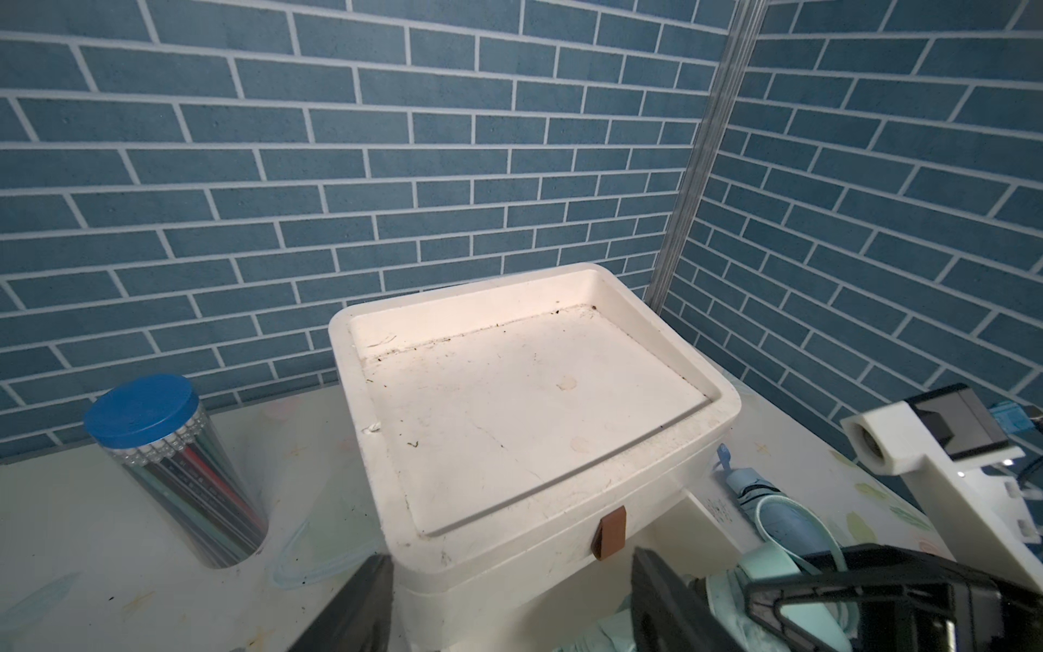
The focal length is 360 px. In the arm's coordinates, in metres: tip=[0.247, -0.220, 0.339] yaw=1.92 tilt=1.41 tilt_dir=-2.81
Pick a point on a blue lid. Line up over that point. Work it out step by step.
Blue lid: at (150, 406)
Spot straight below the gripper: below the picture
Offset right in the picture ≈ -0.277 m
Offset up in the picture ≈ 0.167 m
Picture right, in the arm's axes = (cos(yaw), sin(yaw)) = (cos(1.92), sin(1.92)) = (-0.342, 0.940)
Picture up, in the arm's axes = (-sin(yaw), cos(yaw)) = (-0.940, -0.342)
Move = offset right × picture right + offset up × picture up = -0.277 × (-0.342, 0.940) + 0.167 × (-0.940, -0.342) = (-0.062, -0.317) m
Goal = tip + move = (0.247, -0.220) + (-0.062, -0.317) = (0.185, -0.537) m
Distance to move = √((-0.062)² + (-0.317)²) = 0.323 m
Already lined up (within 0.02 m)? 0.323 ≥ 0.02, so no
